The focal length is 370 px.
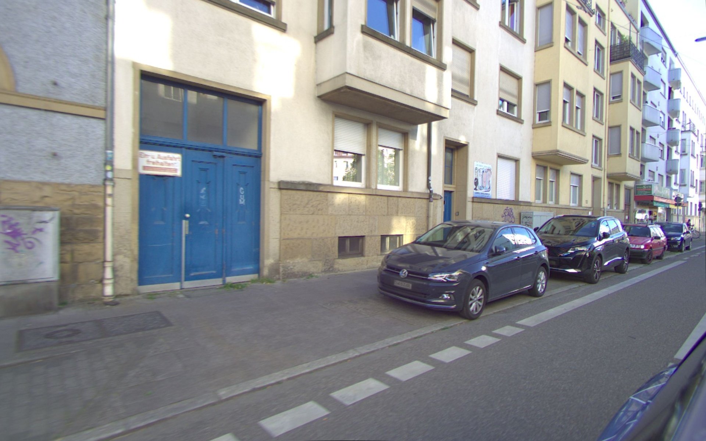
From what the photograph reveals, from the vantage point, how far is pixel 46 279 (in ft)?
16.3

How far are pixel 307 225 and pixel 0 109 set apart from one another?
17.1 ft

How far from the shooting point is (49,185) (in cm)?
525

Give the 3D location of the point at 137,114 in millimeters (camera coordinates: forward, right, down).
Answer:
(6144, -3548, -1657)

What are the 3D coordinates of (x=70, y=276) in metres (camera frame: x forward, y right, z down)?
(5.40, -4.11, 0.86)

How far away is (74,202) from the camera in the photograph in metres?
5.47

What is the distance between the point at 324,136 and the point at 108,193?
4.44m

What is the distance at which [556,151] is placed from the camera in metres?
14.9

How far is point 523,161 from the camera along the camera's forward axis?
15.0 meters

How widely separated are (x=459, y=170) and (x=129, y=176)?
9.98 metres

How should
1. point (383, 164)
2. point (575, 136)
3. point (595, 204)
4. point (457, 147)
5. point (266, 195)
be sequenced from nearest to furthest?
point (266, 195)
point (383, 164)
point (457, 147)
point (575, 136)
point (595, 204)

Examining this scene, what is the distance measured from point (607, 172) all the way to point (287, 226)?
73.1 ft

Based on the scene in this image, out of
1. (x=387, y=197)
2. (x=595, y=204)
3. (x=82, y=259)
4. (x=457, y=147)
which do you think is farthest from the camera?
(x=595, y=204)

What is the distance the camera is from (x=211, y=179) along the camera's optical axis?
23.1ft

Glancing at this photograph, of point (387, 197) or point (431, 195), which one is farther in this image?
point (431, 195)

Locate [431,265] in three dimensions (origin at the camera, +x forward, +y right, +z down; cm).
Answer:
(549, 126, 72)

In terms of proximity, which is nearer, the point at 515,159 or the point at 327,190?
the point at 327,190

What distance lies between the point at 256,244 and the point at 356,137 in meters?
3.70

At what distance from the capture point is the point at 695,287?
8260mm

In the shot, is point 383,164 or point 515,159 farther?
point 515,159

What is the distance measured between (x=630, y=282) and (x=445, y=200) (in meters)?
5.09

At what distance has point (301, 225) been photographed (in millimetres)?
8036

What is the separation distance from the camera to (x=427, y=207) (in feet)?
35.6
